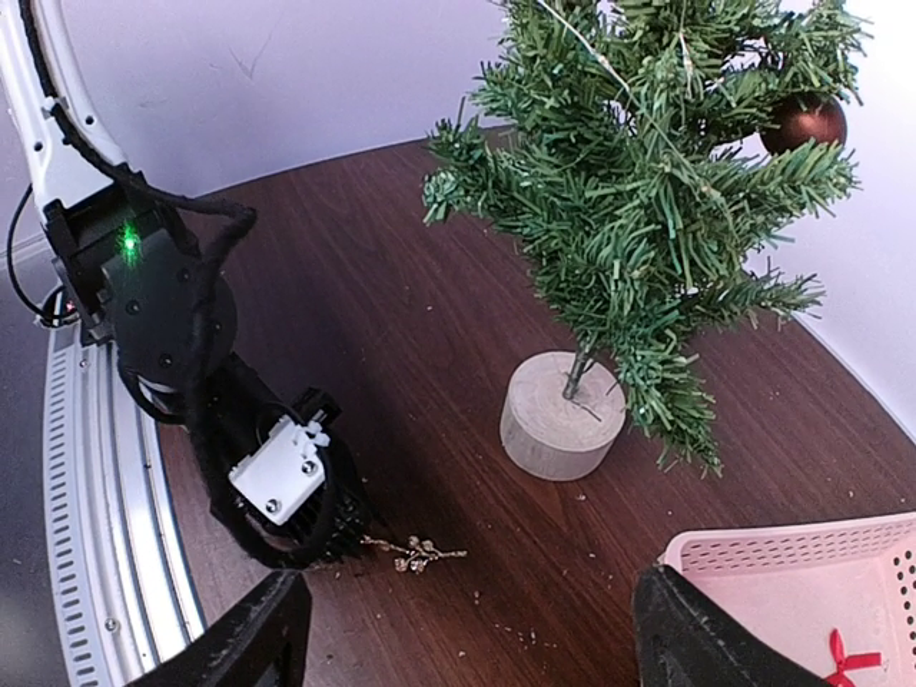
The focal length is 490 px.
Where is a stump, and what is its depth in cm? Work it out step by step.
Pixel: (558, 437)
Endpoints: (507, 396), (615, 439)
Size in pixels = sqrt((615 - 507)^2 + (439 - 396)^2) = 116 px
Real size ≈ 8.7 cm
Depth = focal length * real size / size in pixels = 490 * 8.7 / 116 = 36.8 cm
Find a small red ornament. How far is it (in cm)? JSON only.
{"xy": [806, 118], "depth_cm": 15.5}
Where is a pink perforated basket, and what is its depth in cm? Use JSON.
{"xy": [793, 583], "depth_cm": 30.1}
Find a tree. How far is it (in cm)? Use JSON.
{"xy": [624, 279], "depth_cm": 16.3}
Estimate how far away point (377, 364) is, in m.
0.435
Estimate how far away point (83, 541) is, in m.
0.284
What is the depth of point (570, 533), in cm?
33.8
